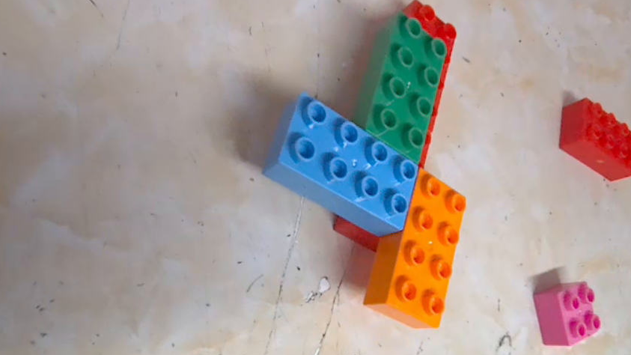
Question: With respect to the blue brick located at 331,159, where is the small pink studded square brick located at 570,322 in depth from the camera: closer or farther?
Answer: farther

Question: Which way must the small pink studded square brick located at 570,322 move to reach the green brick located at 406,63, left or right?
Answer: left

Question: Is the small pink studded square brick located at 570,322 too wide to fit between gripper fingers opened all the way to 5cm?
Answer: no

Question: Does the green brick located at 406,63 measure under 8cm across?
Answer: yes

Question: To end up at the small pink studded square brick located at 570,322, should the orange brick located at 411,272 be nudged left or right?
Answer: right

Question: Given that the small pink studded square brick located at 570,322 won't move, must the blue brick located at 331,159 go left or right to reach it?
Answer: right

